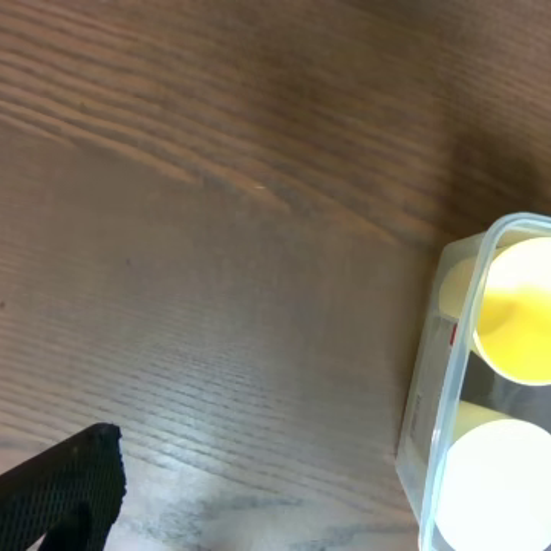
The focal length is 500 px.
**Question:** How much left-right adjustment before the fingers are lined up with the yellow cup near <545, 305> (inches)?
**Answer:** Right by 5.0 inches

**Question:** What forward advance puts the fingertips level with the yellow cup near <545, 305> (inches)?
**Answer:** Around 7.6 inches

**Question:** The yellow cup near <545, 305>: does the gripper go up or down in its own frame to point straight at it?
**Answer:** Down

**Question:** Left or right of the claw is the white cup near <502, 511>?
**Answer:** Right

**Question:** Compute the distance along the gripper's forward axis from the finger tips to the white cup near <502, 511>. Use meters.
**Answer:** Around 0.103 meters

